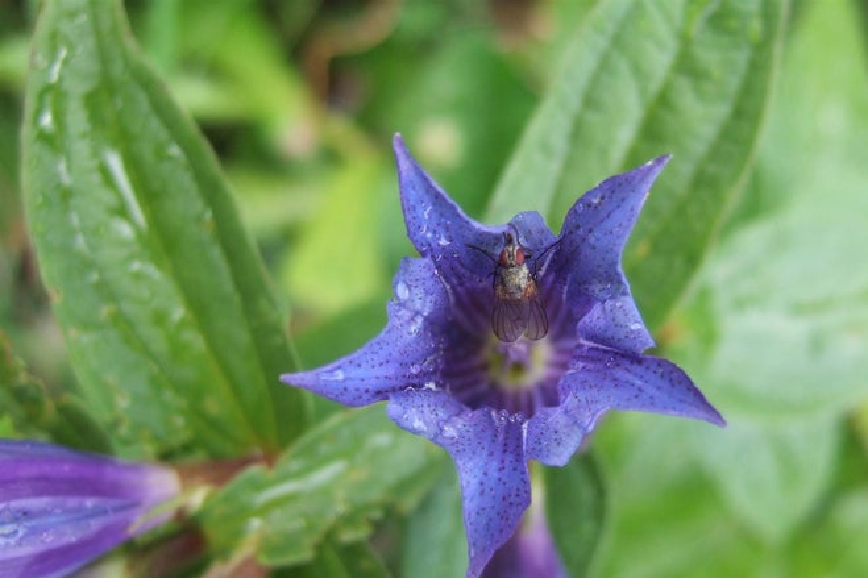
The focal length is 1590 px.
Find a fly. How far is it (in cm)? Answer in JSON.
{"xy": [516, 295], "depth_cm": 12.0}
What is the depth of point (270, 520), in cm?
13.4
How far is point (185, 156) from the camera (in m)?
0.137
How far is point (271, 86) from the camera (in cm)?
22.1
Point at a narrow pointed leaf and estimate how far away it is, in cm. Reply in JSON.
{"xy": [323, 487], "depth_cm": 13.4}
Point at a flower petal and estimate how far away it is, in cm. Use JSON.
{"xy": [610, 393], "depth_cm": 11.4}
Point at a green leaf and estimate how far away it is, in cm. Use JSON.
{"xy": [822, 300], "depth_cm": 18.4}
